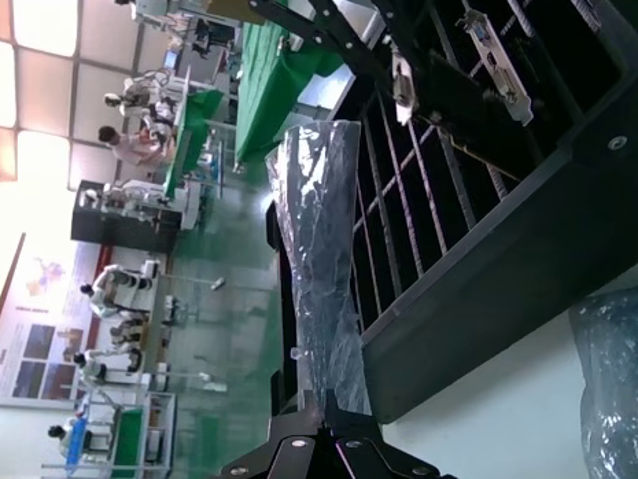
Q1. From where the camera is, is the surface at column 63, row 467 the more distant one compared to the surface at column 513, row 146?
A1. Yes

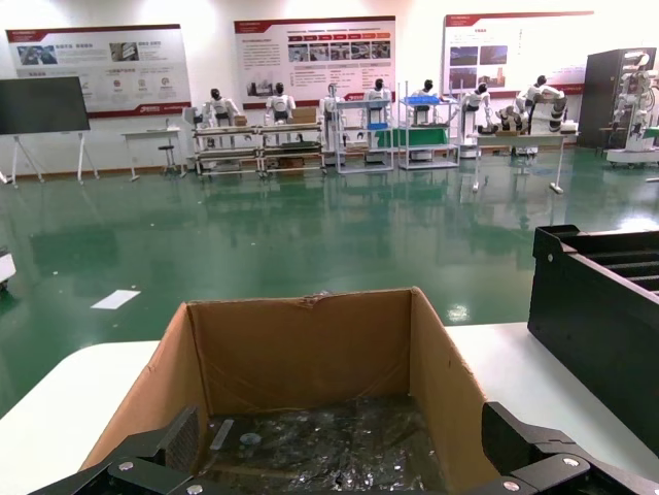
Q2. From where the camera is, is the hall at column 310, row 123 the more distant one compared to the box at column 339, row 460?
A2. Yes

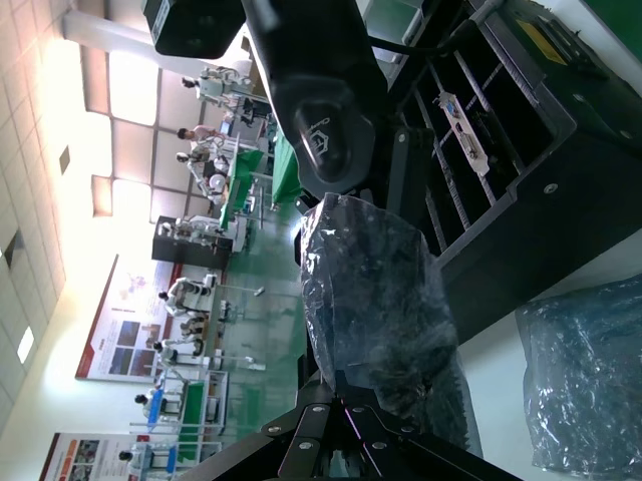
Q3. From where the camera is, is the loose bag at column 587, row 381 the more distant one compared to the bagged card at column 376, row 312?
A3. Yes

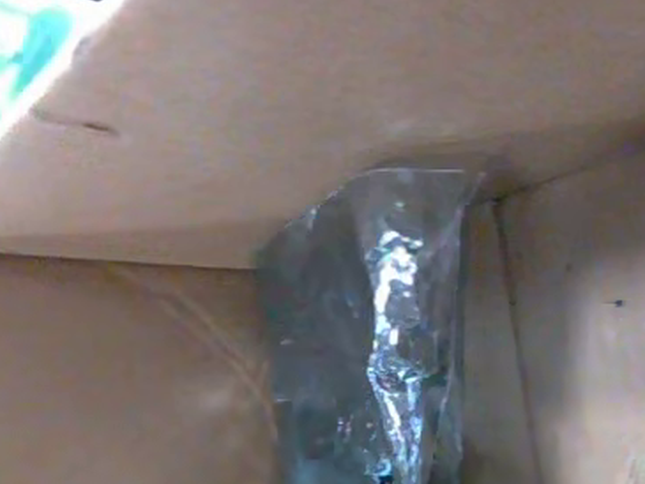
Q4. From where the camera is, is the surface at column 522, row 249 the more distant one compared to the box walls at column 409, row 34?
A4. Yes

